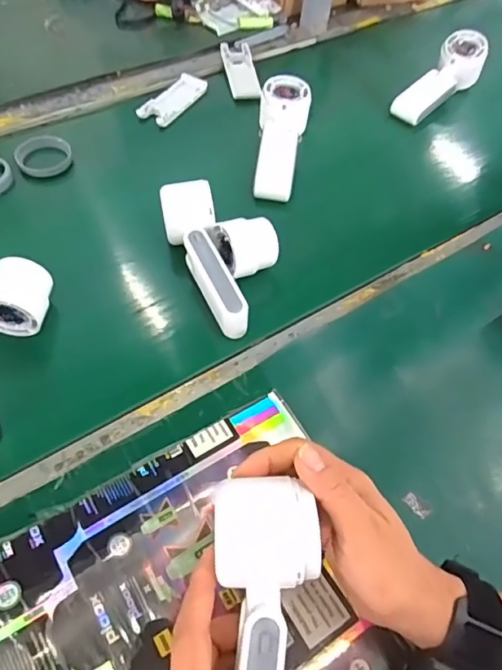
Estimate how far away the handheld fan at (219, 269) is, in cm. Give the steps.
Opposite edges: (161, 187), (247, 331)
Actual size ≈ 16.1 cm
Apparent size = √((247 - 161)² + (331 - 187)²) = 168 px
Focal length ≈ 510 px
Distance = focal length · actual size / apparent size = 510 · 16.1 / 168 = 48.9 cm
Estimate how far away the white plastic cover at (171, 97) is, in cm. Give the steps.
Opposite edges: (141, 119), (195, 77)
Actual size ≈ 8.8 cm
Apparent size = √((195 - 141)² + (119 - 77)²) = 68 px
Distance = focal length · actual size / apparent size = 510 · 8.8 / 68 = 66.0 cm
